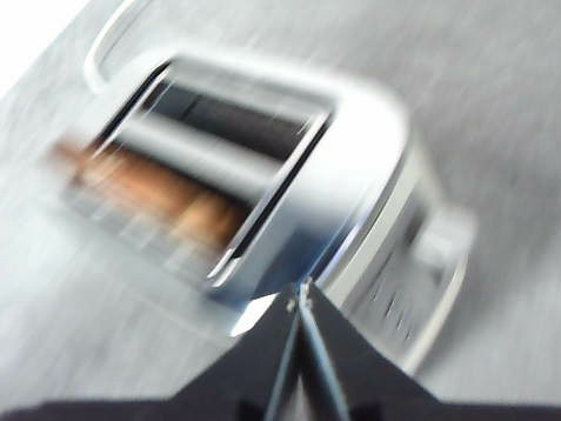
Measured from the camera, the spot at 282,25 is 25.2 in away.
The toaster at 256,186 lies at roughly 10.8 in from the camera.
Measured from the camera, the spot at 368,214 is 9.5 in away.
Seen from the camera, the spot at 389,259 lies at a depth of 10.5 in.
The distance between the lens and the spot at 159,371 is 18.6 in.
The z-distance from the camera to the spot at 39,391 is 20.6 in.
